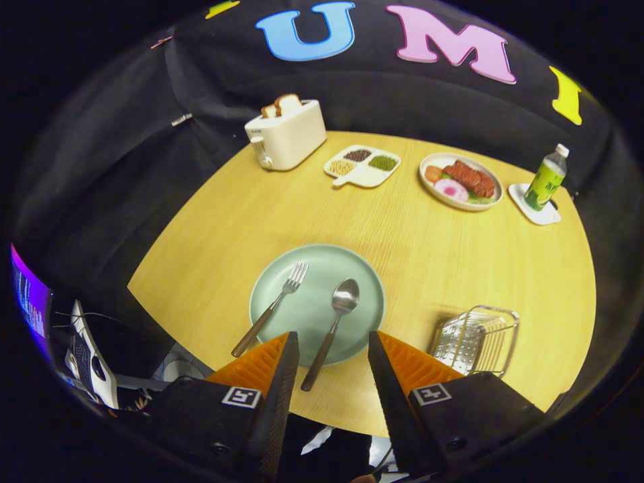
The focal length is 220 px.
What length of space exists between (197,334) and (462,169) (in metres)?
0.675

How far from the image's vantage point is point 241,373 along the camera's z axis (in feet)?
0.282

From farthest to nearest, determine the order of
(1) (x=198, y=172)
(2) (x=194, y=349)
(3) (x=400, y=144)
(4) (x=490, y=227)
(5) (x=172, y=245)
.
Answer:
(1) (x=198, y=172) > (3) (x=400, y=144) > (5) (x=172, y=245) > (4) (x=490, y=227) > (2) (x=194, y=349)

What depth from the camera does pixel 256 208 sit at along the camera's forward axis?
489 millimetres

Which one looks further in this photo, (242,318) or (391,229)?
(391,229)

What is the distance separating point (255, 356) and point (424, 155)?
2.025ft

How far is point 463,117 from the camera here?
0.437 metres

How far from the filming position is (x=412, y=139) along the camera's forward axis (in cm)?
57.7

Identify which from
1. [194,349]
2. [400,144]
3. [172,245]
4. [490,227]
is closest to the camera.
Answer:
[194,349]

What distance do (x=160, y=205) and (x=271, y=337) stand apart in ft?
2.756

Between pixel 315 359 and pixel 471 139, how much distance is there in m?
0.744

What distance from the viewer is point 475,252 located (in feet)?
1.020

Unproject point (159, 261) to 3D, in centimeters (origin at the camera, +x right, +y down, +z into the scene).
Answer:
(-40.9, 5.3, 44.1)

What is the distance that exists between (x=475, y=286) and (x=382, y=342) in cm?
25.5

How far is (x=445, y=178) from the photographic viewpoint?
0.421 m

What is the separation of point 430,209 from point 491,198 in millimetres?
153

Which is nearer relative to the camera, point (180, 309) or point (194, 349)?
point (194, 349)

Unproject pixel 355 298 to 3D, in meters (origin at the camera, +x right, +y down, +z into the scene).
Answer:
(0.047, 0.093, 0.303)

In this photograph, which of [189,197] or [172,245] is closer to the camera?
[172,245]

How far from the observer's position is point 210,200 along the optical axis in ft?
1.817

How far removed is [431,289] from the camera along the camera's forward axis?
0.293 metres

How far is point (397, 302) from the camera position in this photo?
0.960ft

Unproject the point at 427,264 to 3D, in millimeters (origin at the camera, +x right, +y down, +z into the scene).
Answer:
(168, 41, 320)
